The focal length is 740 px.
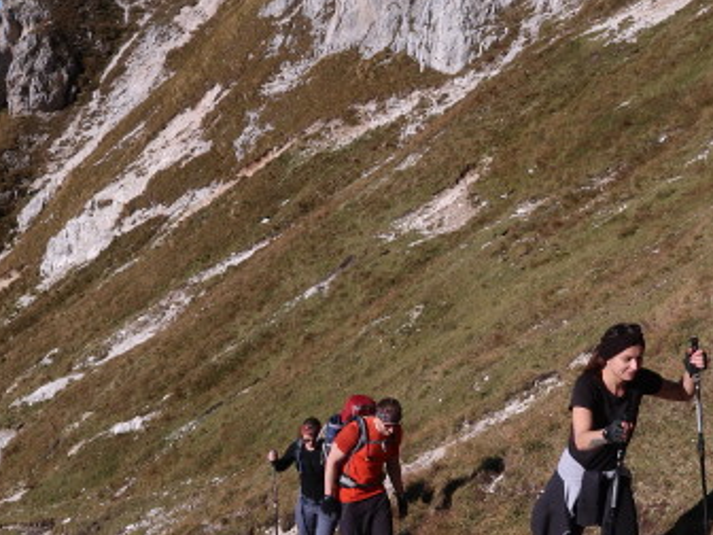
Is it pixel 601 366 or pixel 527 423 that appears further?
pixel 527 423

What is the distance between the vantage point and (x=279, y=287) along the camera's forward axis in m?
45.1

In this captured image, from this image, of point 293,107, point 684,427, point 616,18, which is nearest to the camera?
point 684,427

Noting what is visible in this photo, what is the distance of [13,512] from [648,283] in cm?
3047

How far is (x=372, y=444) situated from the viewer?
1207 cm

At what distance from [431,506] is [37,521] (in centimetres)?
2498

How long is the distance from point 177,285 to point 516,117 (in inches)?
1056

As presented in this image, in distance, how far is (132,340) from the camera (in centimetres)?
5000

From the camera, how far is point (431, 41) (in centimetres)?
6917

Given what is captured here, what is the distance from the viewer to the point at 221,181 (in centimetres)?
7126

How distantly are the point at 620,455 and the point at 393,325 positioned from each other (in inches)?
977

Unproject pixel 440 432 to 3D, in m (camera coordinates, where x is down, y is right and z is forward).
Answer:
(4.74, 2.36, 21.13)

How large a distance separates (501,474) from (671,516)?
13.4ft

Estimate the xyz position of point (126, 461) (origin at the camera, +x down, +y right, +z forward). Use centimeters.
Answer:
(951, -1130, 3459)

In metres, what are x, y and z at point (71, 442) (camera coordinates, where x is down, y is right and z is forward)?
(9.78, -15.98, 39.28)

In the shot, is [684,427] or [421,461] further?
[421,461]

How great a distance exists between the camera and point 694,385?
972 cm

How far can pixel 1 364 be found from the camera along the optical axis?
59.4 meters

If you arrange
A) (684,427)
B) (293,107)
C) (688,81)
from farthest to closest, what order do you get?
(293,107) → (688,81) → (684,427)

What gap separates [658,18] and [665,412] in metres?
43.7

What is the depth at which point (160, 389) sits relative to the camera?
131 feet

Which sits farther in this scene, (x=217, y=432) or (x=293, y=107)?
(x=293, y=107)

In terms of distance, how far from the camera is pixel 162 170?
78.0m
